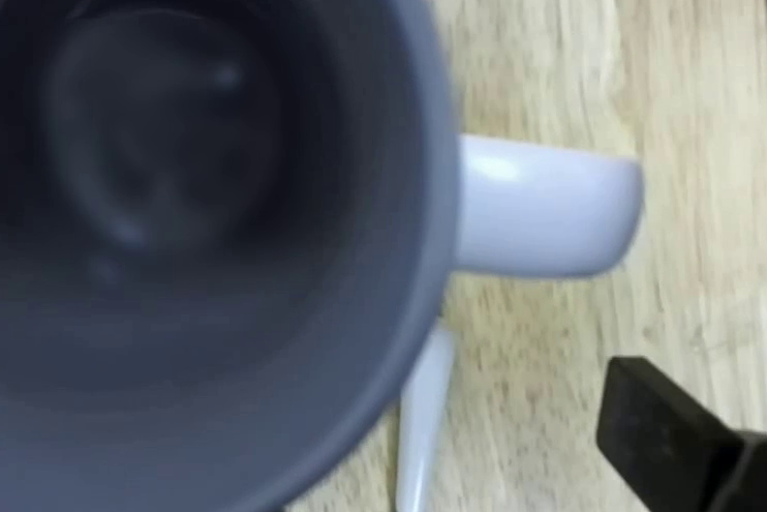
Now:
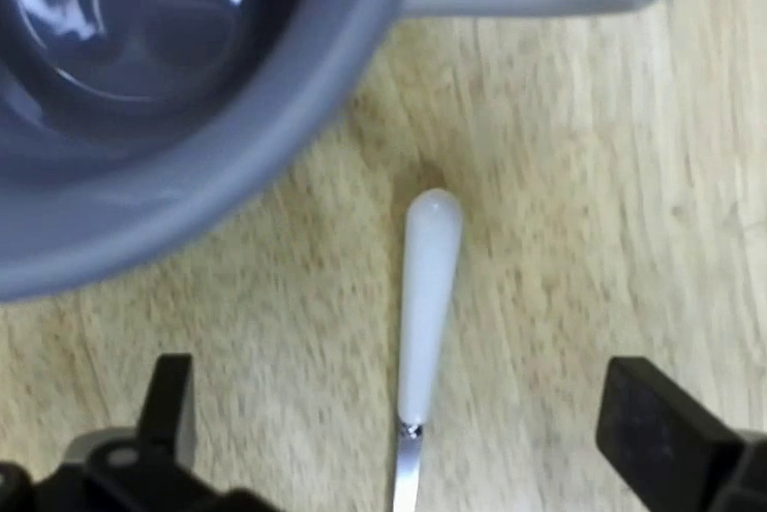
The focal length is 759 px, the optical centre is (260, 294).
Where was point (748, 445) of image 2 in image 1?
on the gripper
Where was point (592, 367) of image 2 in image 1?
[572, 465]
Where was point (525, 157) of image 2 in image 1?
[512, 285]
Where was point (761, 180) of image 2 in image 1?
[722, 307]
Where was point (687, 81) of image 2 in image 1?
[657, 221]
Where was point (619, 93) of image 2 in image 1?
hidden
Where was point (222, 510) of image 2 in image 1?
on the gripper
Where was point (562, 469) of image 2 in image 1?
out of view
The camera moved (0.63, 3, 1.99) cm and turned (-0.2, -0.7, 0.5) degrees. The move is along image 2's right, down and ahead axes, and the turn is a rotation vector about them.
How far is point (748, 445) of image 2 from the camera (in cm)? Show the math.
Same point in image 1: it moves with the camera, so can't triangulate
Depth ~ 12.0 cm
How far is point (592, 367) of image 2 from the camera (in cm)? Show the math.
Same point in image 1: (572, 465)
Lens distortion: small
Without the rotation = (572, 465) rotated by (0.2, 0.7, -0.5) degrees = (584, 460)
Disparity in y = 460 - 367 = 93 px
Pixels from centre = 460 - 294 = 166 px
Depth = (focal length * move down - pixels from centre * move ahead) / disparity = (759 * 3 - 166 * 1.99) / 93 = (2277 - 330.34) / 93 = 1946.66 / 93 = 20.9 cm
